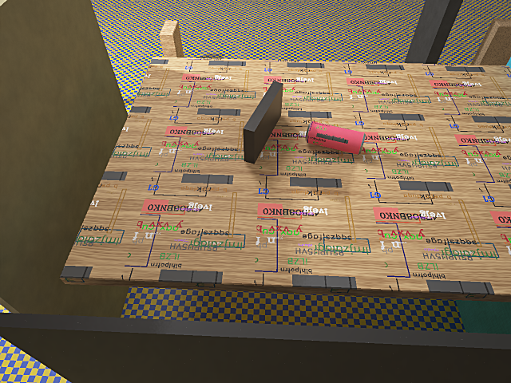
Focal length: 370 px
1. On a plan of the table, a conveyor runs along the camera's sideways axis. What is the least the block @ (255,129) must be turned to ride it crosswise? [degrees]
21 deg
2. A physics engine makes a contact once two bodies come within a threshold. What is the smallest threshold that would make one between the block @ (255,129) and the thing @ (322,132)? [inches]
3.5 in
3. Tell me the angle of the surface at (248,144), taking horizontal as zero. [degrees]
90 deg
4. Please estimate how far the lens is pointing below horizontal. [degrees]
50 deg
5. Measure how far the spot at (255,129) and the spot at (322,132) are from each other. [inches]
6.8 in
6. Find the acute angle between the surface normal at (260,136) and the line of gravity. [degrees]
90 deg
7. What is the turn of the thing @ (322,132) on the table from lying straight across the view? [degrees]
19 deg
